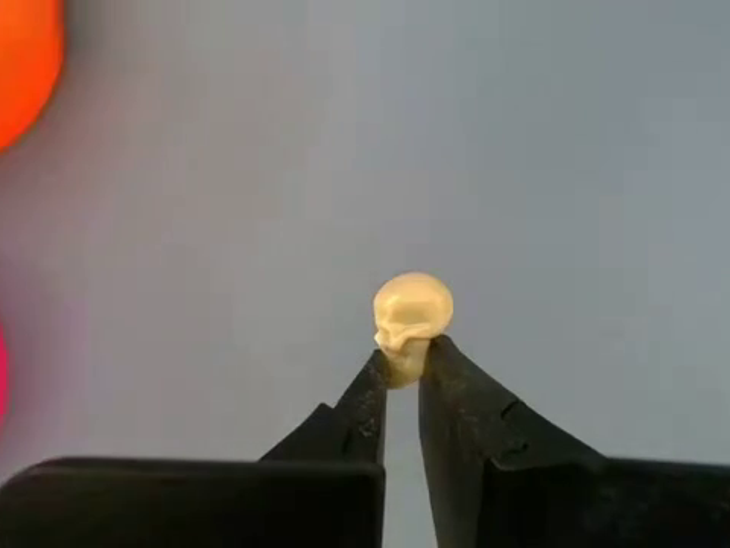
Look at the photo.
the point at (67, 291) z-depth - 15.4 centimeters
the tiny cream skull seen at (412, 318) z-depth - 10.7 centimeters
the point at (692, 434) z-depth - 16.0 centimeters
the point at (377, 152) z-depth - 16.3 centimeters
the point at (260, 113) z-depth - 16.2 centimeters
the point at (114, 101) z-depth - 16.0 centimeters
